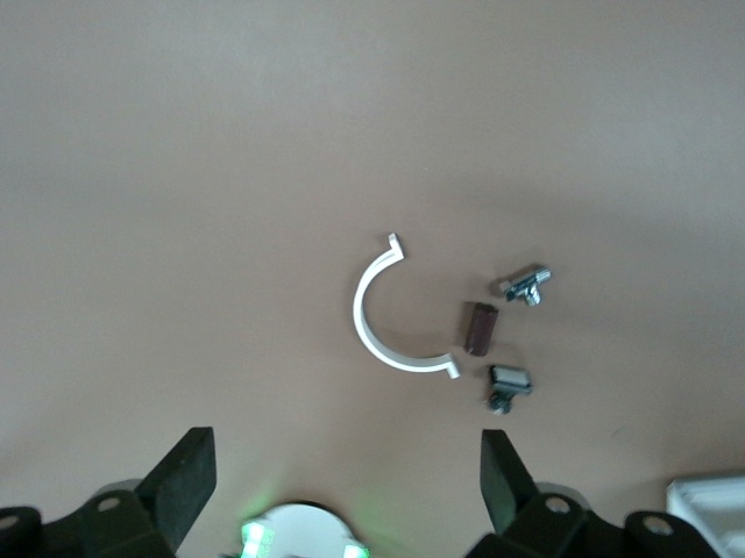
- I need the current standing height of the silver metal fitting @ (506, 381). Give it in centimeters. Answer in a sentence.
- I'd say 3.1 centimetres.
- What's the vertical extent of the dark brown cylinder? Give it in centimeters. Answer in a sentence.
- Its top is 2.5 centimetres up.
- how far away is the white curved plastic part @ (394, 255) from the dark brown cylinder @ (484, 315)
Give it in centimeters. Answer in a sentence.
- I'd say 13.1 centimetres.
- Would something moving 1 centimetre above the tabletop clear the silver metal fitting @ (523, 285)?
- No
